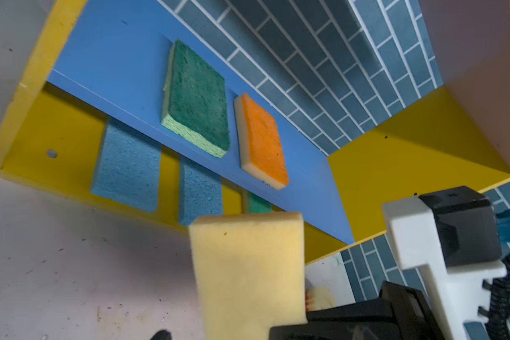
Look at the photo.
Prompt: Which half of a mirrored copy of this photo contains the light blue sponge at [125, 178], right or left?
a: left
b: right
Response: b

Prompt: Where should a highlight box go to cover the light blue sponge at [125, 178], right or left?
a: left
b: right
Response: a

